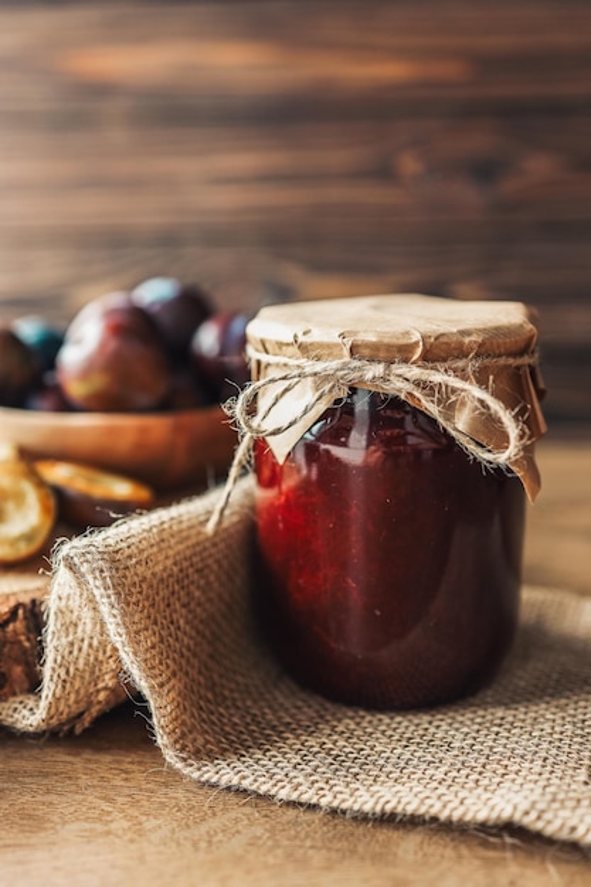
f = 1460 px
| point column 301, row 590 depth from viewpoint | 47.1 cm |
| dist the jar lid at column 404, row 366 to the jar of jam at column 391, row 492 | 4.0 cm |
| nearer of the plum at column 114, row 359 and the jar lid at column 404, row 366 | the jar lid |
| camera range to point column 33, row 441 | 57.3 cm |
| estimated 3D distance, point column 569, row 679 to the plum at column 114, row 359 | 21.1 cm |
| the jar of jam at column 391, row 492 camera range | 44.5 cm |
